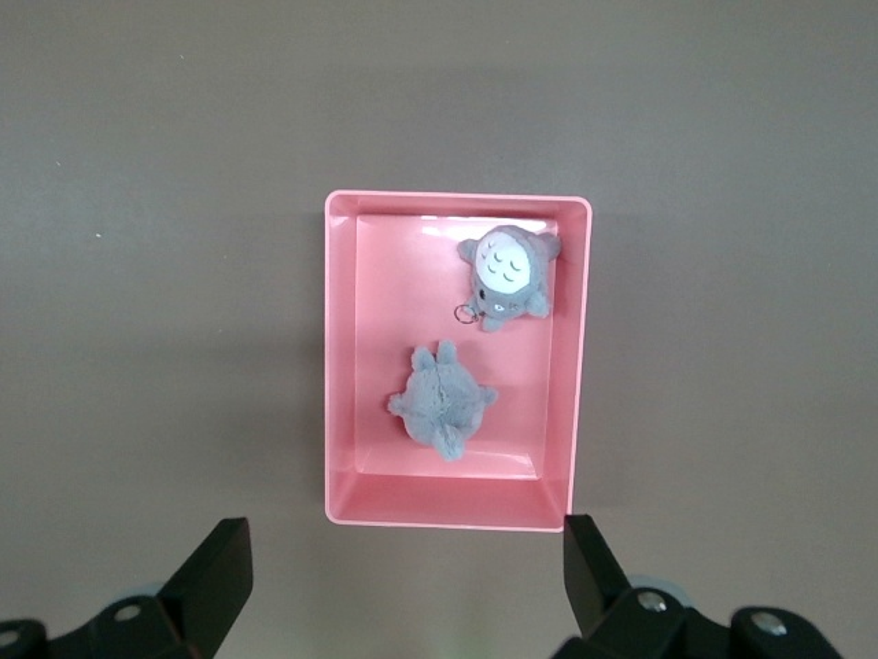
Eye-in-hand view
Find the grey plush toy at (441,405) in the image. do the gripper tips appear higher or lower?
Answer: In the image, the gripper tips appear lower than the grey plush toy at (441,405).
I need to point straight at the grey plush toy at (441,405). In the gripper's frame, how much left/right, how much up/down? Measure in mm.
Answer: Move 13 mm right and 57 mm down.
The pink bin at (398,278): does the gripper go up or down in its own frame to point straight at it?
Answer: Go up.
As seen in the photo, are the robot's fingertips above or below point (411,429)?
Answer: The robot's fingertips appear below point (411,429) in the photo.
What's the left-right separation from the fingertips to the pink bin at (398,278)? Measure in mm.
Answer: Looks like 33 mm left.
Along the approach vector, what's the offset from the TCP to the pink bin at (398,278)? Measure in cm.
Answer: 43.3 cm.
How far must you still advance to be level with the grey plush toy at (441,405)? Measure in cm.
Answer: The grey plush toy at (441,405): 36.6 cm.
